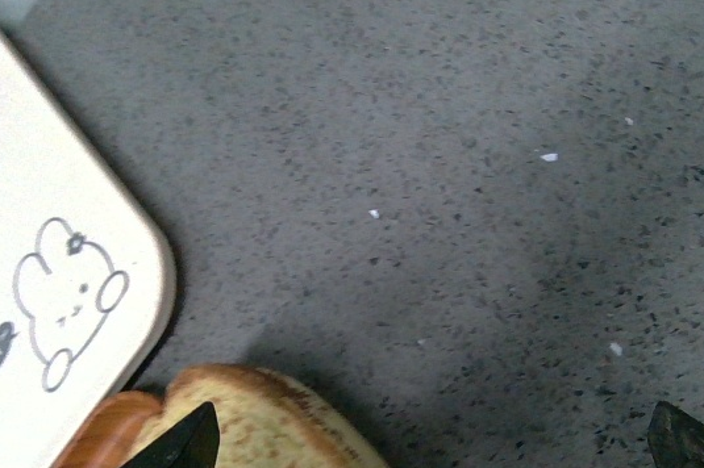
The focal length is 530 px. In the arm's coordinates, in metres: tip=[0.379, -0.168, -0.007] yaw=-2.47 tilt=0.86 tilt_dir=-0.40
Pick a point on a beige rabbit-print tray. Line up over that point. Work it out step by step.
Beige rabbit-print tray: at (67, 278)
Spot straight below the gripper: (503, 413)
Offset right in the picture ≈ -0.197 m
Offset up in the picture ≈ 0.056 m
Picture right, in the arm's axes = (cos(yaw), sin(yaw)) = (cos(-2.47), sin(-2.47)) = (-0.783, -0.622)
Picture up, in the arm's axes = (-sin(yaw), cos(yaw)) = (0.622, -0.783)
Move = offset right * picture right + offset up * picture up = -0.197 * (-0.783, -0.622) + 0.056 * (0.622, -0.783) = (0.189, 0.079) m
New position = tip + move = (0.379, -0.168) + (0.189, 0.079) = (0.568, -0.089) m
Distance to move = sqrt(0.189^2 + 0.079^2) = 0.205 m
Lined up already (within 0.02 m)? 0.205 >= 0.02, so no
